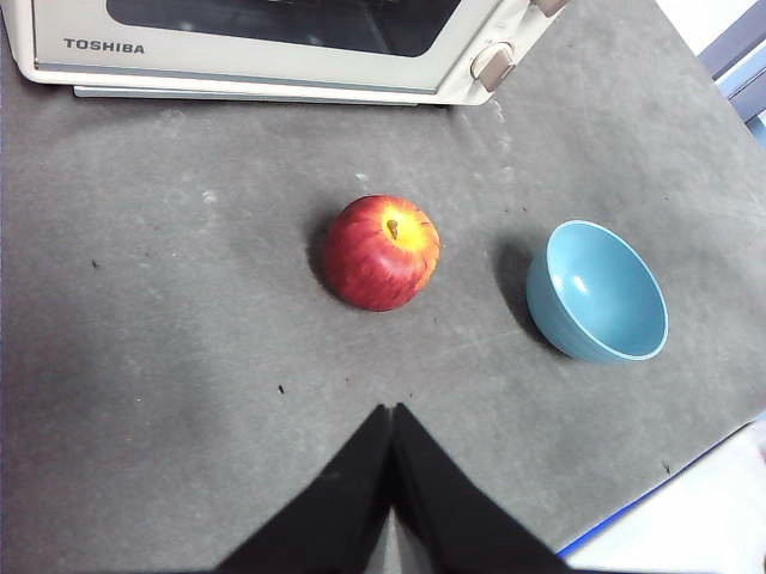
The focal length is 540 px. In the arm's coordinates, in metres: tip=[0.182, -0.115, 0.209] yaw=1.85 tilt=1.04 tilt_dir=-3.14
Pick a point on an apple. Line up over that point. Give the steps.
Apple: at (381, 251)
Going straight down, the gripper lands at: (225, 560)
Offset right in the picture ≈ 0.051 m
Offset up in the picture ≈ 0.160 m
Picture right, in the arm's axes = (cos(yaw), sin(yaw)) = (cos(1.85), sin(1.85)) = (-0.276, 0.961)
Picture up, in the arm's axes = (-sin(yaw), cos(yaw)) = (-0.961, -0.276)
Move = offset right × picture right + offset up × picture up = 0.051 × (-0.276, 0.961) + 0.160 × (-0.961, -0.276) = (-0.168, 0.005) m
Goal = tip + move = (0.182, -0.115) + (-0.168, 0.005) = (0.014, -0.110) m
Length of the move = √((-0.168)² + 0.005²) = 0.168 m
Lined up to begin with (within 0.02 m)? 0.168 ≥ 0.02, so no
